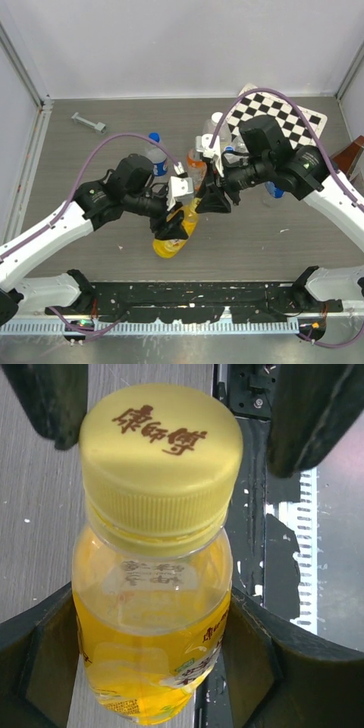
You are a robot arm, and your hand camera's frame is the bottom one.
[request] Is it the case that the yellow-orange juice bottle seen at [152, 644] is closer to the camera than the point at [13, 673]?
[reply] no
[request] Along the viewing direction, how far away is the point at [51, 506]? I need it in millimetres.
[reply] It's 333 millimetres away.
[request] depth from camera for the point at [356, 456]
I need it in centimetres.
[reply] 43.0 centimetres or so.
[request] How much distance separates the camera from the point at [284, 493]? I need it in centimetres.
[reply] Roughly 39.7 centimetres.
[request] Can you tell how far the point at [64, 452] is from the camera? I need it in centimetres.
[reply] Approximately 34.4 centimetres.
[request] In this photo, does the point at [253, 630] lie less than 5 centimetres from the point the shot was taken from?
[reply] no
